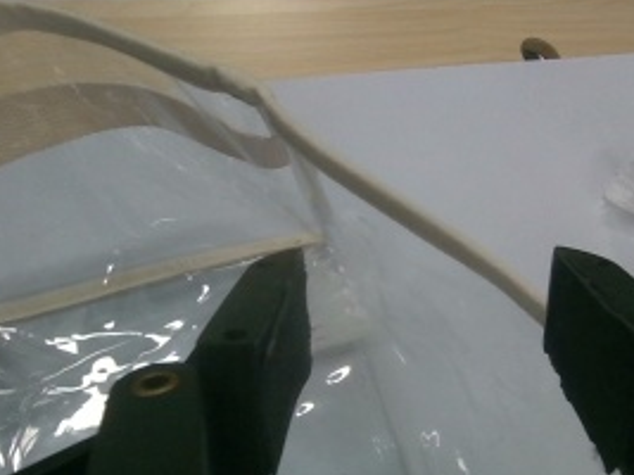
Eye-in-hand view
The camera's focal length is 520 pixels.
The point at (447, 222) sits 15.1in from the camera.
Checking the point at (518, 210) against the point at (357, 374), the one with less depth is the point at (357, 374).
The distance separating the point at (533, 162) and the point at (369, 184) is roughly 13.0in.
